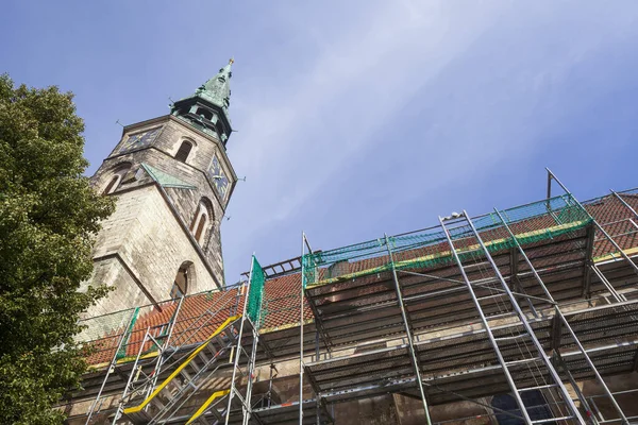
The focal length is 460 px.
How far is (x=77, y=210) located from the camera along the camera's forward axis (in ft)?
27.4

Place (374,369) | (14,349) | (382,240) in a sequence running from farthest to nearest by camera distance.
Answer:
1. (382,240)
2. (374,369)
3. (14,349)

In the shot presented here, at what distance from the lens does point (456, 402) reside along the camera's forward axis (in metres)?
8.05

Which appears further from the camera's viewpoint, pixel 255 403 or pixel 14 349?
pixel 255 403

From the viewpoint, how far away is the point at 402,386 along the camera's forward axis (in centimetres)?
725

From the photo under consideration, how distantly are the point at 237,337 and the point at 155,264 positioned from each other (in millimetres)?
8858

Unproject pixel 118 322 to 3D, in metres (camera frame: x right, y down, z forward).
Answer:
(-5.36, 2.95, 12.28)

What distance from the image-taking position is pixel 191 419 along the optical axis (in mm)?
7434

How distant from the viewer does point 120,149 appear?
77.4ft

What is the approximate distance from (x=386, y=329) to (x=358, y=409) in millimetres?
1543

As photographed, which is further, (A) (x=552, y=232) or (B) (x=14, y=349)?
(A) (x=552, y=232)

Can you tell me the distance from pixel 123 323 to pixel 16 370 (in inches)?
247

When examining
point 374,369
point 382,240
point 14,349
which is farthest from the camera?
point 382,240

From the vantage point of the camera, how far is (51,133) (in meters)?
9.37

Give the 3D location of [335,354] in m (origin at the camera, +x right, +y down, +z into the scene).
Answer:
(0.34, 2.94, 9.49)

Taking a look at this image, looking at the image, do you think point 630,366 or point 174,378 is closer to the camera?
point 630,366

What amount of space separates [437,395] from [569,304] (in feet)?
8.66

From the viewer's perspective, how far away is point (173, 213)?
750 inches

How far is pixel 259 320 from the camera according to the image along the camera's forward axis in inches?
373

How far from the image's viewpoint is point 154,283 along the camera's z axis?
52.6 feet

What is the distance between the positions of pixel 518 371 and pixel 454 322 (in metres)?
1.54

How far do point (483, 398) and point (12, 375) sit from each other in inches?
295

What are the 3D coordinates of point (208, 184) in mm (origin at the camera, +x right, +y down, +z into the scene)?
(-5613, -1437, 23406)
